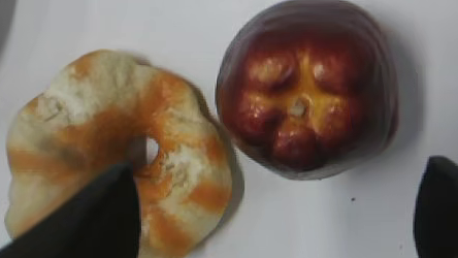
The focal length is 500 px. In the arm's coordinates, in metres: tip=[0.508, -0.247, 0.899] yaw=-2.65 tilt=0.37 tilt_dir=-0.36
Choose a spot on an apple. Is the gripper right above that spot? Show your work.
Apple: pixel (307, 89)
Where the gripper would land: (307, 157)
Offset right in the image: about 0.000 m
Offset up in the image: about 0.021 m
Image right, in the arm's axes = (cos(yaw), sin(yaw)) = (cos(-2.65), sin(-2.65)) = (-0.882, -0.472)
Image up, in the arm's axes = (-sin(yaw), cos(yaw)) = (0.472, -0.882)
Move = offset right * image right + offset up * image up = 0.000 * (-0.882, -0.472) + 0.021 * (0.472, -0.882) = (0.010, -0.019) m
Target = tip + move = (0.508, -0.247) + (0.010, -0.019) = (0.518, -0.266) m
Length of the move = sqrt(0.010^2 + (-0.019)^2) = 0.021 m
Lined up (within 0.02 m)? 0.021 >= 0.02, so no
